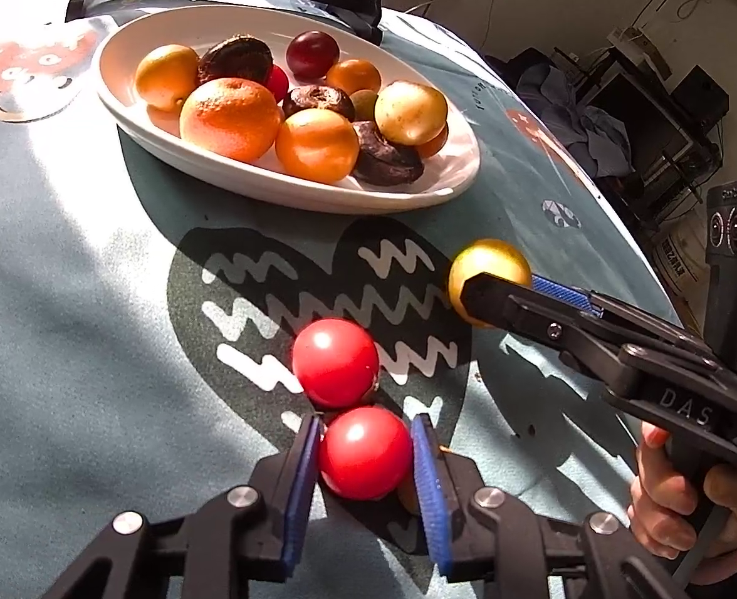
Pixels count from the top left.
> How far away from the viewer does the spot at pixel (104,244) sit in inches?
4.9
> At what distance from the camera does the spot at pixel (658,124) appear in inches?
40.5
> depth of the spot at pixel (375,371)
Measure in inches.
5.1
